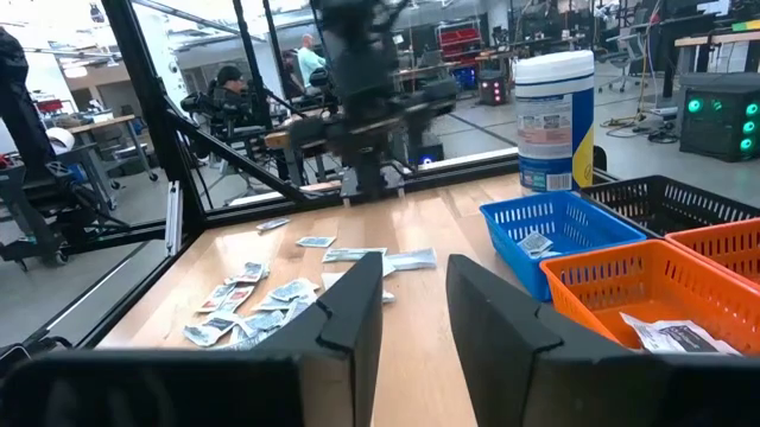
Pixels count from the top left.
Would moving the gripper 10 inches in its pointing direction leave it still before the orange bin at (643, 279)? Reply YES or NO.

NO

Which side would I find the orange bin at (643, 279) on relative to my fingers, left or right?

Right

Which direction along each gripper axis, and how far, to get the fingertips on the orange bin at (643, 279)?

9.2 inches right, 4.9 inches down, 8.5 inches forward

